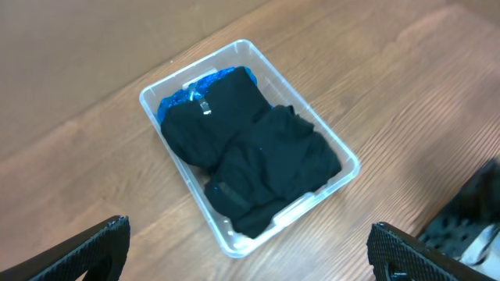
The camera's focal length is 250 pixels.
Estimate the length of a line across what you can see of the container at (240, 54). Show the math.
True size ≈ 27.3 cm
Edges: (184, 178), (311, 107)
Size in the image = √((311 − 184)² + (178 − 107)²) = 145 px
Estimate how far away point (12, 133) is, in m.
0.598
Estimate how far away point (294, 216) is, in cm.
41.7
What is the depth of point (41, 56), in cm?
52.8
